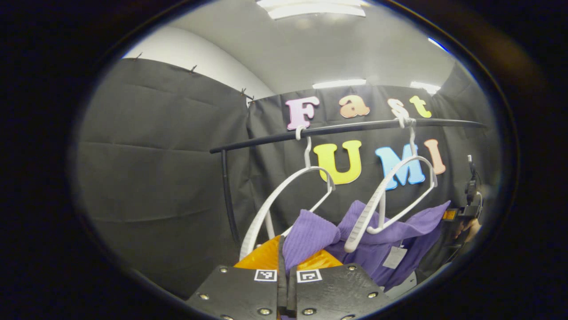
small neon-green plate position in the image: Small neon-green plate not found
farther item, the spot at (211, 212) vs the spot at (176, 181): The spot at (211, 212)
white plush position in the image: Not found
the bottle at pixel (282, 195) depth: Not in the image
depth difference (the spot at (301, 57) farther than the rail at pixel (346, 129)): 143.8 cm
